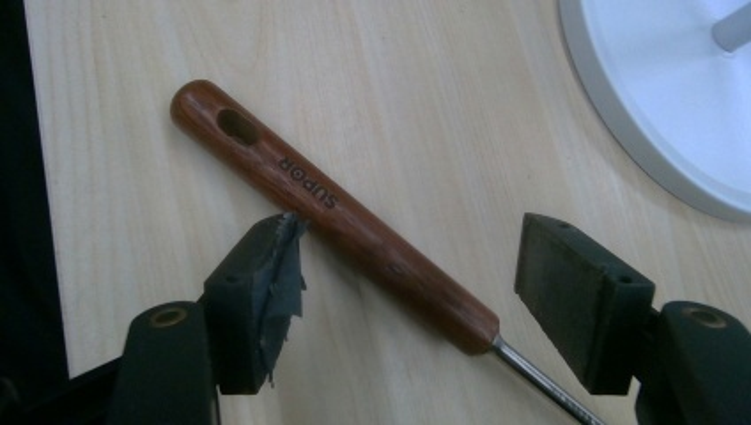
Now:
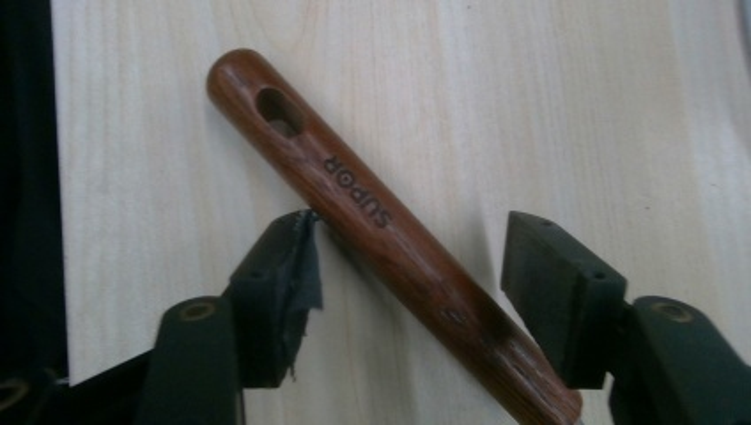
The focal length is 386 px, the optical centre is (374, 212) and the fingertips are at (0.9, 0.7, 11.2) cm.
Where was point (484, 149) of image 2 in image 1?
[408, 140]
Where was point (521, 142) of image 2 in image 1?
[434, 134]
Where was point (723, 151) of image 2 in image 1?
[570, 134]
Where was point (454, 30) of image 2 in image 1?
[374, 55]
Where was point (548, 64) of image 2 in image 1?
[445, 78]
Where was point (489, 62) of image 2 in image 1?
[403, 77]
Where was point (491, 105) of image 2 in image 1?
[409, 108]
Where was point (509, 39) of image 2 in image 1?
[415, 61]
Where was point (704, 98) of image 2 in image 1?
[552, 99]
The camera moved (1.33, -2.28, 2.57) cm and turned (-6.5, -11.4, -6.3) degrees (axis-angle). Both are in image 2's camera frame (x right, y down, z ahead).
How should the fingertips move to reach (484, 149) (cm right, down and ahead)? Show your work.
Match in image 1: (408, 140)
Lens distortion: small
Corrected for the turn = (408, 140) rotated by (6.5, 11.4, 6.3) degrees = (501, 98)
Shift in y = 98 - 149 = -51 px
Pixels from centre = 98 - 212 = -114 px
Depth = (focal length × move down - pixels from centre × move ahead) / shift = (386 × (-2.28) - (-114) × 2.57) / (-51) = (-880.08 - (-292.98)) / (-51) = -587.1 / (-51) = 11.5 cm
Right of the camera = (x - centre x) × depth / focal length = (484 - 374) × 11.5 / 386 = 3.3 cm
Down from the camera = (y - centre y) × depth / focal length = (149 - 212) × 11.5 / 386 = -1.9 cm
Offset = (right, down, depth) - fingertips = (3.3, -1.9, 11.5) - (0.9, 0.7, 11.2) = (2.4, -2.6, 0.3) cm
Between the fingers? no
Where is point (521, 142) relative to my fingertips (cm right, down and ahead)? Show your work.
Match in image 1: (434, 134)
Lens distortion: small
Corrected for the turn = (434, 134) rotated by (6.5, 11.4, 6.3) degrees = (531, 93)
Shift in y = 93 - 142 = -49 px
Pixels from centre = 93 - 212 = -119 px
Depth = (focal length × move down - pixels from centre × move ahead) / shift = (386 × (-2.28) - (-119) × 2.57) / (-49) = (-880.08 - (-305.83)) / (-49) = -574.25 / (-49) = 11.7 cm
Right of the camera = (x - centre x) × depth / focal length = (521 - 374) × 11.7 / 386 = 4.5 cm
Down from the camera = (y - centre y) × depth / focal length = (142 - 212) × 11.7 / 386 = -2.1 cm
Offset = (right, down, depth) - fingertips = (4.5, -2.1, 11.7) - (0.9, 0.7, 11.2) = (3.6, -2.8, 0.5) cm
Between the fingers? no
